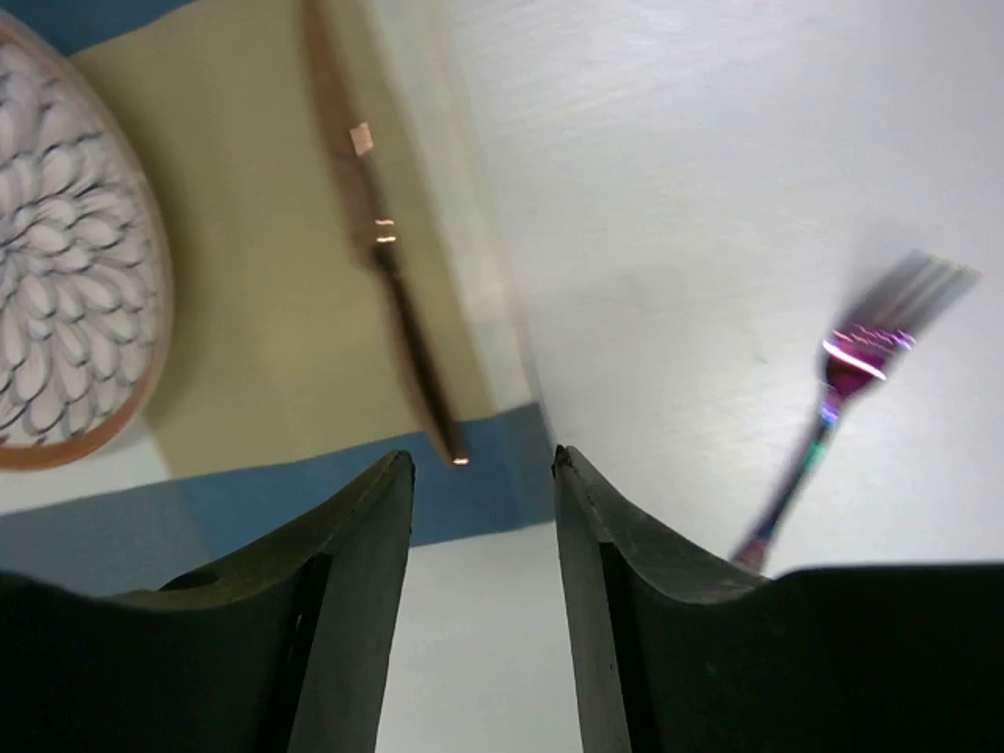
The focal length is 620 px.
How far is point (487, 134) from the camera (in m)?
0.25
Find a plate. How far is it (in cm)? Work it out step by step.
Position in the image: (85, 270)
Edges: (85, 83), (85, 454)
Apparent size = 454 - 83 = 371 px
Real size ≈ 16.5 cm
Distance from the camera = focal length * real size / apparent size = 620 * 16.5 / 371 = 27.6 cm
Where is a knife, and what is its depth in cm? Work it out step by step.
Position in the image: (347, 134)
Edges: (352, 242), (395, 229)
Apparent size = sqrt((395 - 352)^2 + (242 - 229)^2) = 45 px
Real size ≈ 2.0 cm
Distance from the camera = focal length * real size / apparent size = 620 * 2.0 / 45 = 27.6 cm
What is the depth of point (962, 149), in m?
0.23
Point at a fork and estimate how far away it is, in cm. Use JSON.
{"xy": [880, 328], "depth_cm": 25.4}
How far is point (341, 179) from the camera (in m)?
0.26
